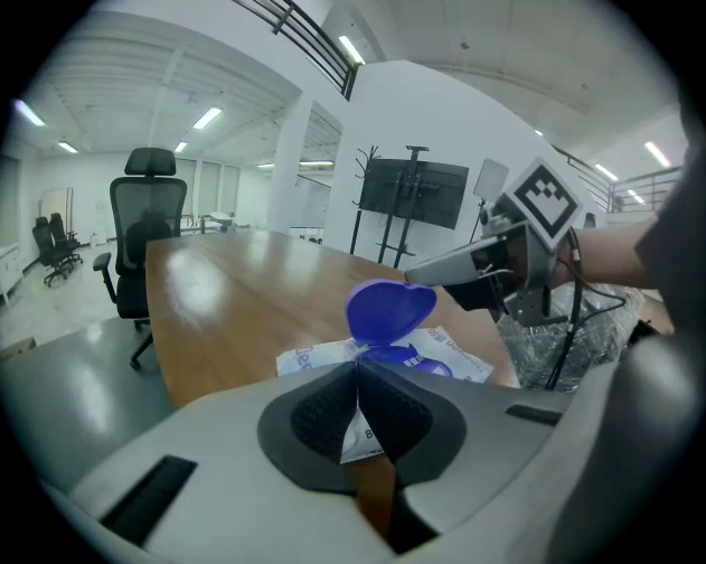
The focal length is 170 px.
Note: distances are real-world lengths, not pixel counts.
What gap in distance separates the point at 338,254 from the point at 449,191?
155.7 cm

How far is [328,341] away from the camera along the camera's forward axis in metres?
0.199

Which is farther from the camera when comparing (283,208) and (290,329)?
(283,208)

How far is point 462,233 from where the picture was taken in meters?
1.736

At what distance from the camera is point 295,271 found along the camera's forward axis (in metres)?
0.384

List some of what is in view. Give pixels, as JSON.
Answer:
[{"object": "lid", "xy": [386, 309]}]

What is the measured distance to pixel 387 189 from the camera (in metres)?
1.747

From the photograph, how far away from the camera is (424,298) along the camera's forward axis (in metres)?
0.156

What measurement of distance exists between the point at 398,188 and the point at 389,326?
1.839m

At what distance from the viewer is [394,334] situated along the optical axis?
0.167m

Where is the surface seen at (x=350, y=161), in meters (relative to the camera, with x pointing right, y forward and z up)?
(-0.036, 2.132, 1.742)

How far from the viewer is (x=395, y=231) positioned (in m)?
2.054

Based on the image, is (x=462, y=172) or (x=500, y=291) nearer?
(x=500, y=291)

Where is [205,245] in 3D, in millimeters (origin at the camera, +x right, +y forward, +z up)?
(-470, 431, 114)

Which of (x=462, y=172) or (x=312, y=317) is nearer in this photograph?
(x=312, y=317)

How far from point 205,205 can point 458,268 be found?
20.875 ft

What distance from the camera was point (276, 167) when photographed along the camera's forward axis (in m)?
1.640

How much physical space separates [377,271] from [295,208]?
2515 millimetres
